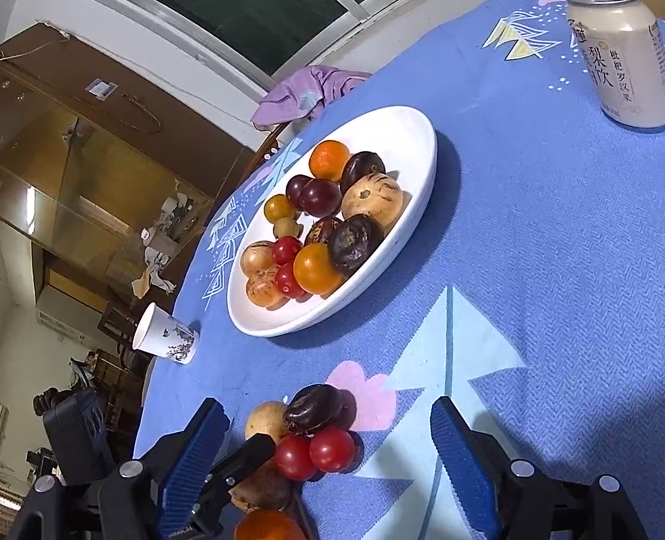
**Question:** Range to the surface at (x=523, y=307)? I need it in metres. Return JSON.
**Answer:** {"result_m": 0.150}

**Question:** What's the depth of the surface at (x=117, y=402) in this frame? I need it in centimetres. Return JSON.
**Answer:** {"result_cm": 286.0}

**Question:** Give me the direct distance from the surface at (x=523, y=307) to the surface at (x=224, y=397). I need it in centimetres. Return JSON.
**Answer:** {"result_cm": 28.9}

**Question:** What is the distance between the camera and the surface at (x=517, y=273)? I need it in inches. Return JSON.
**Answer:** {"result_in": 6.4}

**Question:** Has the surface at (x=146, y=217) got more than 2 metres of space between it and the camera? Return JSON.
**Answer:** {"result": false}

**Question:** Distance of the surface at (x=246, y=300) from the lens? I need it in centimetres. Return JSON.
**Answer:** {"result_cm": 32.8}

